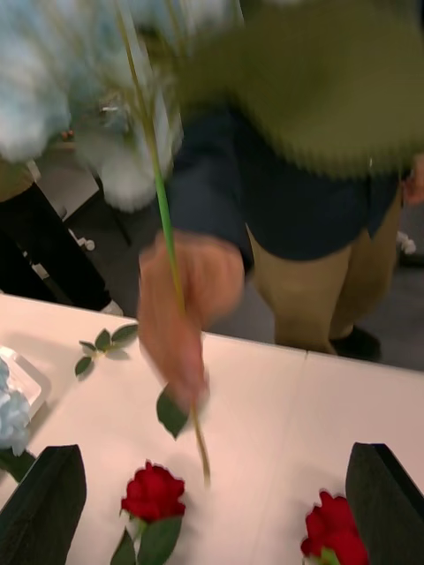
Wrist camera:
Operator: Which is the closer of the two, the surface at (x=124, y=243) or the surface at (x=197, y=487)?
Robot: The surface at (x=197, y=487) is closer.
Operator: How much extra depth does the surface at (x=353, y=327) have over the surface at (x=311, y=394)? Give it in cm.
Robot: About 87.5cm further away.
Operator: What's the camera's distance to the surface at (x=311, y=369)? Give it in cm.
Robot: Around 55.6cm.
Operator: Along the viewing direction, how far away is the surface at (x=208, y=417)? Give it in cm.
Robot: Looks like 54.3cm.
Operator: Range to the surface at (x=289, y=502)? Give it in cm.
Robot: It's roughly 43.4cm from the lens.
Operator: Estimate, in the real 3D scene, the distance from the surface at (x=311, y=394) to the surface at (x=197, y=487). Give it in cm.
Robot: approx 21.2cm
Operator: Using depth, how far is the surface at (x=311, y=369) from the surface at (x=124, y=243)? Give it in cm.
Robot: Just about 191.9cm.
